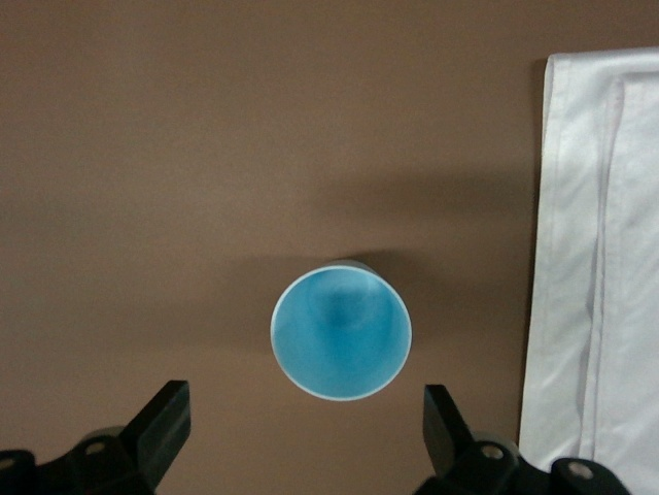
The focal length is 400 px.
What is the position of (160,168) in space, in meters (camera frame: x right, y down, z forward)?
(-0.127, -0.061, 0.292)

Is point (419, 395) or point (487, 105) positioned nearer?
point (487, 105)

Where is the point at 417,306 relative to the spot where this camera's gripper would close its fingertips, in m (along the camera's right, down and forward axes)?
(0.073, -0.022, 0.130)

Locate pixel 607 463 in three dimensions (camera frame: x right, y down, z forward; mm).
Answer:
(208, 160, 300)

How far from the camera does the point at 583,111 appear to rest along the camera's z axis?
26.5 cm

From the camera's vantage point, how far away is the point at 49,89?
0.29 metres

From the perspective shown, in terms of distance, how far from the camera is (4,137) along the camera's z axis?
295mm

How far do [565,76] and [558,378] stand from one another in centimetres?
21.3

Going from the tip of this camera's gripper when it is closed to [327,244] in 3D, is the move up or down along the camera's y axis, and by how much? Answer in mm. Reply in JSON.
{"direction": "up", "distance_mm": 67}

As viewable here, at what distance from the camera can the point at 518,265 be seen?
0.28 m

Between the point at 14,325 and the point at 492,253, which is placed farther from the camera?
the point at 14,325

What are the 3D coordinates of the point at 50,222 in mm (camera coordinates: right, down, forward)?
(-216, -23, 303)

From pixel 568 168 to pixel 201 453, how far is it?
1.153 feet

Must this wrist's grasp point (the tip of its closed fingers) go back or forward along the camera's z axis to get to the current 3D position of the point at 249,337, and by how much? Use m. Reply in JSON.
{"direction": "forward", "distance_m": 0.142}

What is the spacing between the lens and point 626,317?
28.4 centimetres

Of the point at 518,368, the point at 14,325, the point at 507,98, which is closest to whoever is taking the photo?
the point at 507,98

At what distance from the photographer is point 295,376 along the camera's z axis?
0.23 meters

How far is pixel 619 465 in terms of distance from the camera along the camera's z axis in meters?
0.30

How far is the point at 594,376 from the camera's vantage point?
291mm

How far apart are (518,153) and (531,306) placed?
0.360 feet

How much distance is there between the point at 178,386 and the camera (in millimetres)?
143

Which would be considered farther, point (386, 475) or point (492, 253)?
point (386, 475)

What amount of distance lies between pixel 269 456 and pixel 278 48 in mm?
308

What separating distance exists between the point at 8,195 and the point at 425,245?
317 millimetres

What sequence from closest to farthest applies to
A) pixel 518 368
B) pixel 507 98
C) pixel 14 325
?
1. pixel 507 98
2. pixel 518 368
3. pixel 14 325

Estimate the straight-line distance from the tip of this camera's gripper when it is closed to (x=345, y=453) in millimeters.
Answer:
180
